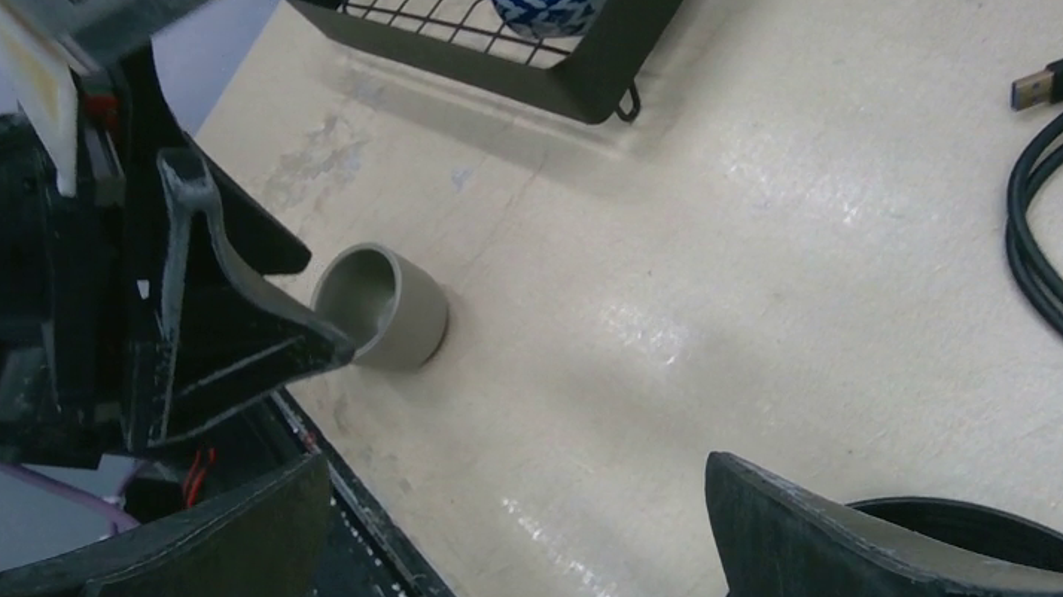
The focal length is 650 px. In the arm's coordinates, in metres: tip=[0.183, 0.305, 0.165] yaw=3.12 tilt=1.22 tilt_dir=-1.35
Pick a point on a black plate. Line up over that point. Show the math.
Black plate: at (1013, 521)
Spot straight below the gripper: (716, 513)
Gap right in the picture ≈ 0.098 m
Gap up in the picture ≈ -0.010 m
Picture right, in the arm's axes = (cos(yaw), sin(yaw)) = (cos(3.12), sin(3.12)) = (-1.000, 0.022)
Picture up, in the arm's axes = (-sin(yaw), cos(yaw)) = (-0.022, -1.000)
Move = gap right × picture right + gap up × picture up = 0.098 × (-1.000, 0.022) + (-0.010) × (-0.022, -1.000) = (-0.098, 0.012) m
Goal = tip + move = (0.183, 0.305) + (-0.098, 0.012) = (0.085, 0.317) m
Distance to move = √((-0.098)² + 0.012²) = 0.099 m
Lined up to begin with (within 0.02 m)? 0.099 ≥ 0.02, so no
